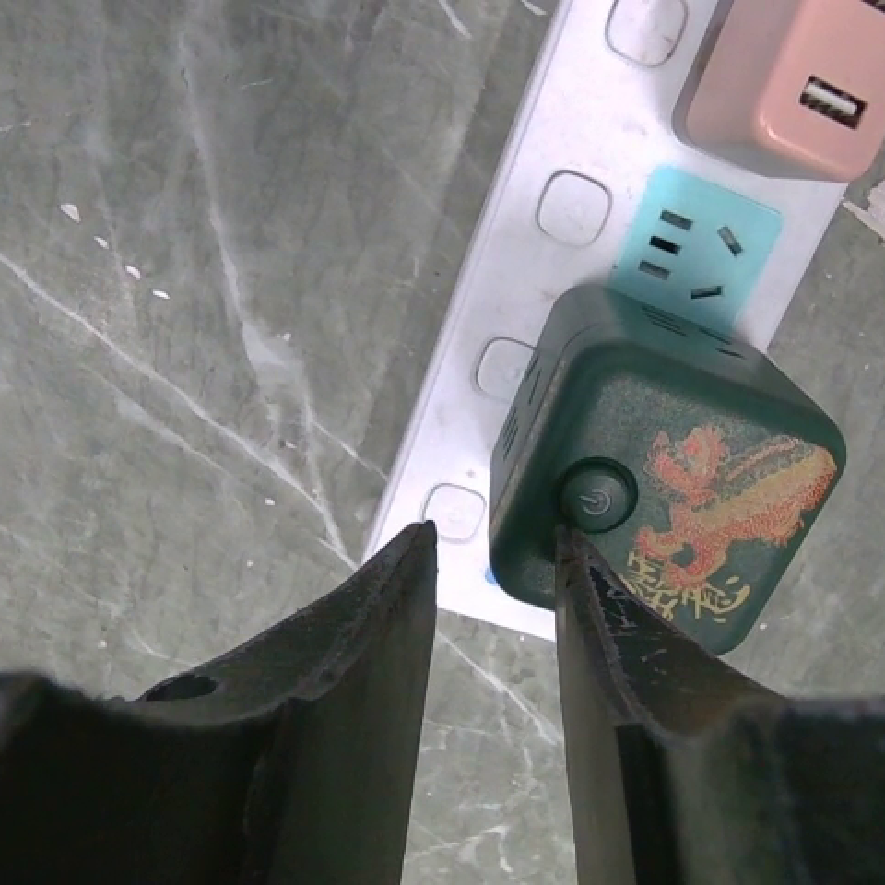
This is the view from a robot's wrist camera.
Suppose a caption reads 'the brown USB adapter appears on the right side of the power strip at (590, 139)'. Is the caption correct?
yes
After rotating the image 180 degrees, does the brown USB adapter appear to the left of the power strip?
yes
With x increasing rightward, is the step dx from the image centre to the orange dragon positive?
yes
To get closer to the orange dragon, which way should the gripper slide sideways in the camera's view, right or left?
right
